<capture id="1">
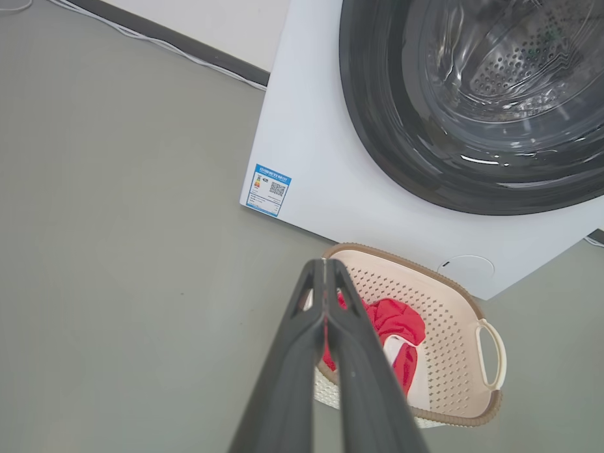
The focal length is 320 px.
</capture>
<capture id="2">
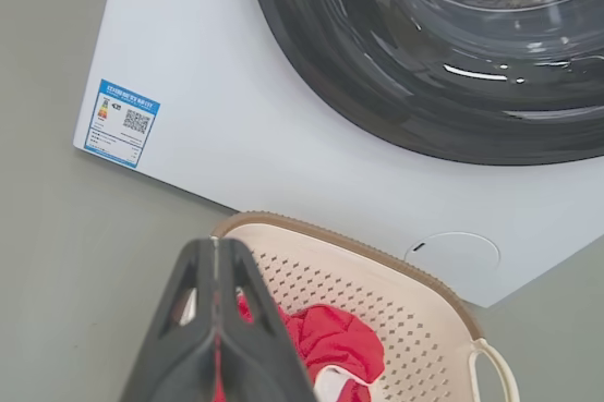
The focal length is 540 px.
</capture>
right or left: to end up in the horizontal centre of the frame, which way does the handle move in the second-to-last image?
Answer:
Left
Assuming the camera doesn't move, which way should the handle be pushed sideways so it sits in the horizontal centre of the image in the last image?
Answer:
Left
